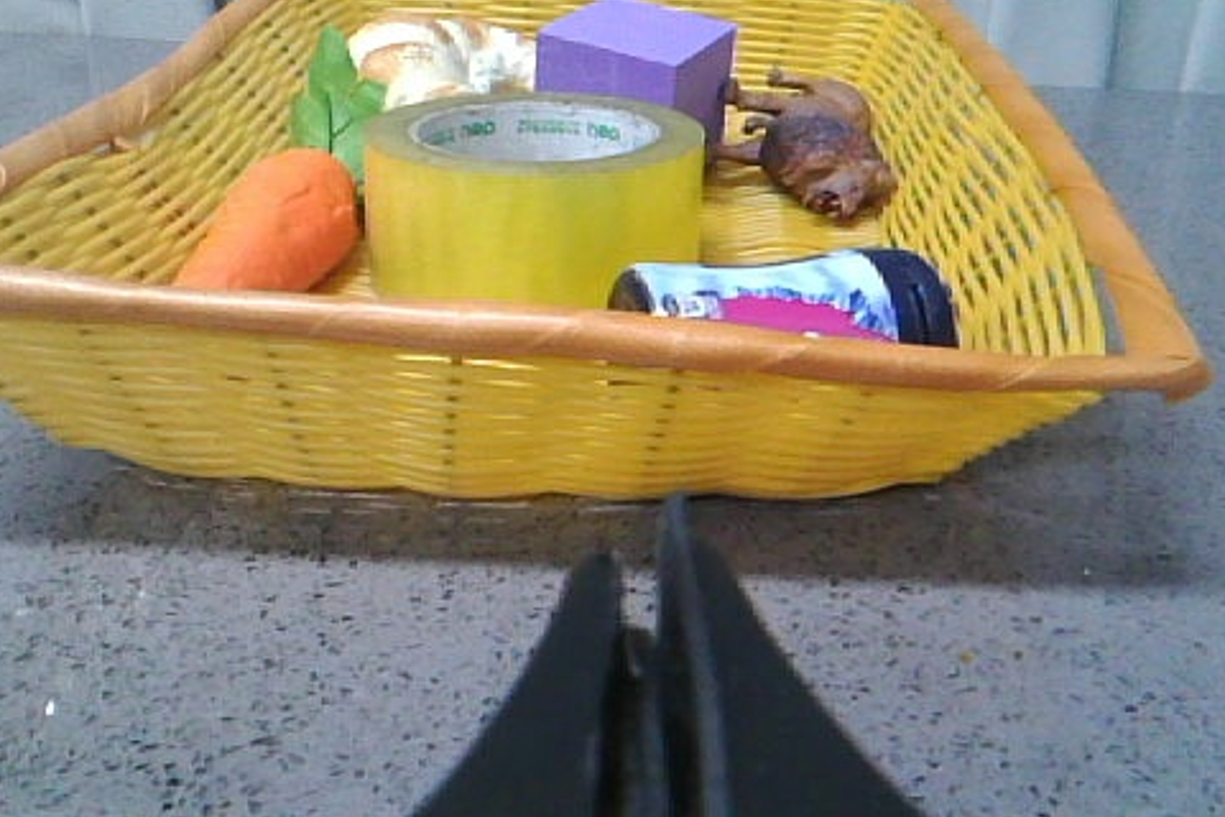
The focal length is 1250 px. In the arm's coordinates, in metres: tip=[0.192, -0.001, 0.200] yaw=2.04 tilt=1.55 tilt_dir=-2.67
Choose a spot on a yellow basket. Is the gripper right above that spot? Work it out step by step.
Yellow basket: at (511, 409)
Spot straight below the gripper: below the image
Offset right in the image: about -0.028 m
Offset up in the image: about 0.141 m
Image right, in the arm's axes = (cos(yaw), sin(yaw)) = (cos(2.04), sin(2.04)) = (-0.452, 0.892)
Image up, in the arm's axes = (-sin(yaw), cos(yaw)) = (-0.892, -0.452)
Move = offset right * image right + offset up * image up = -0.028 * (-0.452, 0.892) + 0.141 * (-0.892, -0.452) = (-0.113, -0.089) m
Target = tip + move = (0.192, -0.001) + (-0.113, -0.089) = (0.079, -0.090) m
Distance to move = sqrt((-0.113)^2 + (-0.089)^2) = 0.144 m
Lined up (within 0.02 m)? 0.144 >= 0.02, so no
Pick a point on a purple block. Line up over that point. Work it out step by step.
Purple block: at (634, 59)
Spot straight below the gripper: below the image
Offset right in the image: about -0.003 m
Offset up in the image: about 0.367 m
Image right, in the arm's axes = (cos(yaw), sin(yaw)) = (cos(2.04), sin(2.04)) = (-0.452, 0.892)
Image up, in the arm's axes = (-sin(yaw), cos(yaw)) = (-0.892, -0.452)
Move = offset right * image right + offset up * image up = -0.003 * (-0.452, 0.892) + 0.367 * (-0.892, -0.452) = (-0.326, -0.169) m
Target = tip + move = (0.192, -0.001) + (-0.326, -0.169) = (-0.134, -0.170) m
Distance to move = sqrt((-0.326)^2 + (-0.169)^2) = 0.367 m
Lined up already (within 0.02 m)? 0.367 >= 0.02, so no
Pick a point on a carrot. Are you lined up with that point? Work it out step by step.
Carrot: at (274, 223)
Spot straight below the gripper: below the image
Offset right in the image: about -0.110 m
Offset up in the image: about 0.260 m
Image right, in the arm's axes = (cos(yaw), sin(yaw)) = (cos(2.04), sin(2.04)) = (-0.452, 0.892)
Image up, in the arm's axes = (-sin(yaw), cos(yaw)) = (-0.892, -0.452)
Move = offset right * image right + offset up * image up = -0.110 * (-0.452, 0.892) + 0.260 * (-0.892, -0.452) = (-0.182, -0.216) m
Target = tip + move = (0.192, -0.001) + (-0.182, -0.216) = (0.010, -0.217) m
Distance to move = sqrt((-0.182)^2 + (-0.216)^2) = 0.282 m
Lined up (within 0.02 m)? 0.282 >= 0.02, so no
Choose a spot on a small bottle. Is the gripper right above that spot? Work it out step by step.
Small bottle: at (789, 297)
Spot straight below the gripper: below the image
Offset right in the image: about 0.034 m
Offset up in the image: about 0.181 m
Image right, in the arm's axes = (cos(yaw), sin(yaw)) = (cos(2.04), sin(2.04)) = (-0.452, 0.892)
Image up, in the arm's axes = (-sin(yaw), cos(yaw)) = (-0.892, -0.452)
Move = offset right * image right + offset up * image up = 0.034 * (-0.452, 0.892) + 0.181 * (-0.892, -0.452) = (-0.177, -0.051) m
Target = tip + move = (0.192, -0.001) + (-0.177, -0.051) = (0.015, -0.052) m
Distance to move = sqrt((-0.177)^2 + (-0.051)^2) = 0.184 m
Lined up (within 0.02 m)? 0.184 >= 0.02, so no
